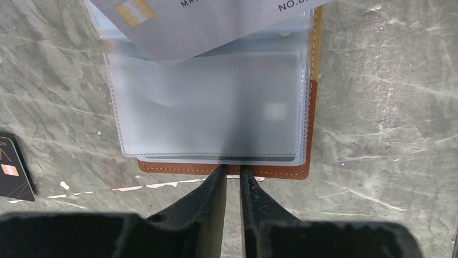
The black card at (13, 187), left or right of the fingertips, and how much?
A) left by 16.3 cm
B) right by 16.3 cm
A

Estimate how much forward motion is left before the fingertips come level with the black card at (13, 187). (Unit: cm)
0.8 cm

